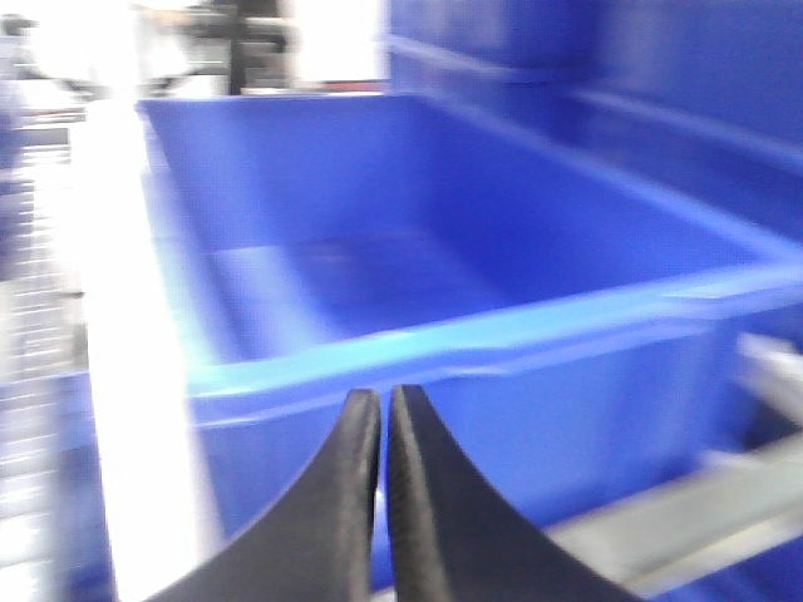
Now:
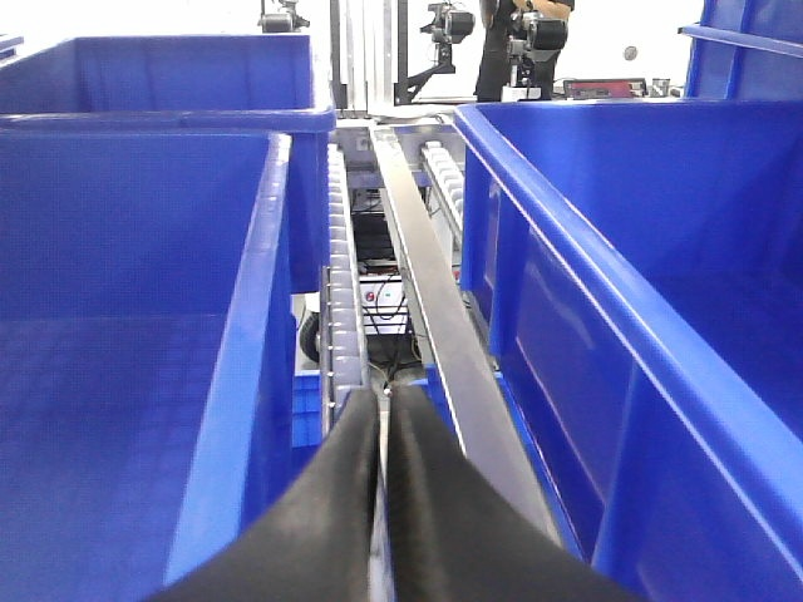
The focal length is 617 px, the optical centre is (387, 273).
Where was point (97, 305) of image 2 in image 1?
out of view
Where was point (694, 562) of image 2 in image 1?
hidden
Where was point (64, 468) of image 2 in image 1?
out of view
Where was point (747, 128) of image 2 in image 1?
[379, 116]
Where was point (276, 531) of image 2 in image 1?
on the gripper
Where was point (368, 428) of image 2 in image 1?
on the gripper
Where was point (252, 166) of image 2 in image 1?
out of view
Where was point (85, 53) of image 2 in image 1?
out of view
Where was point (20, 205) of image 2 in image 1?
out of view
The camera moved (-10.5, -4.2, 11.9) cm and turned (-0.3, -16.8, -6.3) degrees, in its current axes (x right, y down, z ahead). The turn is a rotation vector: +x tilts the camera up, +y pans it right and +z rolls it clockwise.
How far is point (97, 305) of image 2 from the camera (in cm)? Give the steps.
Match in image 1: out of view, so can't triangulate
Estimated depth ≈ 52.2 cm
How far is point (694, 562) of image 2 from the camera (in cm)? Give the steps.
Match in image 1: hidden, so can't triangulate
Estimated depth ≈ 22.7 cm
